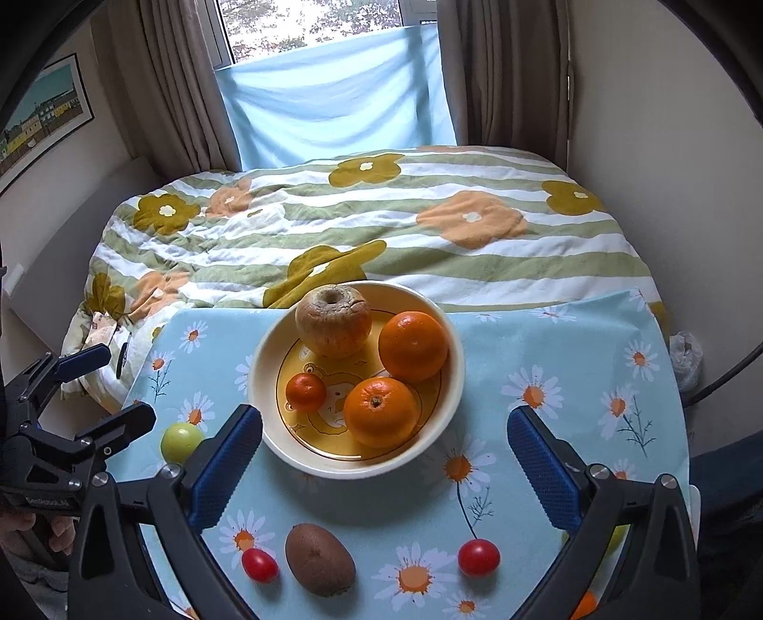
Jaw opening for the wrinkled apple @ column 333, row 327? Answer in a sentence.
It's about 6.9 cm across.
please estimate depth for the green apple @ column 181, row 441
Tell me briefly.
21.5 cm from the camera.
Camera-wise, the small mandarin or the brown kiwi, which is closer? Answer in a sentence.
The brown kiwi is closer to the camera.
